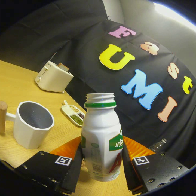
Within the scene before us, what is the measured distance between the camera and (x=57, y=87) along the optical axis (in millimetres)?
534

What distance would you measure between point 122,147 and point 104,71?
0.789m

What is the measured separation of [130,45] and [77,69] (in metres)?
0.663

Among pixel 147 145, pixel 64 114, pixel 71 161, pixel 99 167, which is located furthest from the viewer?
pixel 147 145

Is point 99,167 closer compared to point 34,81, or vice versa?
point 99,167

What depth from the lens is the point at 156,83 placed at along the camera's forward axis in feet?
2.369

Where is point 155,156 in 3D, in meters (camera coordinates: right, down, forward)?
(0.059, 0.069, 0.058)

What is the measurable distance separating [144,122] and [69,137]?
684mm

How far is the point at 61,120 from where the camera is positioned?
349mm

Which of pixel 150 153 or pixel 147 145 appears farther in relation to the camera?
pixel 147 145

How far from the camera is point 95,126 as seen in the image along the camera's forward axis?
9.3 cm

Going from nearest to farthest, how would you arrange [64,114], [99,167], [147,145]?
[99,167] < [64,114] < [147,145]

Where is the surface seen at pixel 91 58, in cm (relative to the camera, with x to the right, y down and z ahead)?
(-7.1, -46.2, 83.2)

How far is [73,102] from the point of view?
2.141 ft

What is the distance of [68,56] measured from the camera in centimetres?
87.2

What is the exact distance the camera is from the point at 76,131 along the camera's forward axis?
0.340 meters

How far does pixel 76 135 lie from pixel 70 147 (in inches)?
9.41

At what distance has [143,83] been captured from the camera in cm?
74.1

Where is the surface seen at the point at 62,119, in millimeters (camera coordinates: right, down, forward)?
(-156, 107, 360)

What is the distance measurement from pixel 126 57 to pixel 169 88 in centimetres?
58.3

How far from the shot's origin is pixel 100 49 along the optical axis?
2.726 feet

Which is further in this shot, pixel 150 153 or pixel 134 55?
pixel 134 55

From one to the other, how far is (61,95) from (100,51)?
650 millimetres
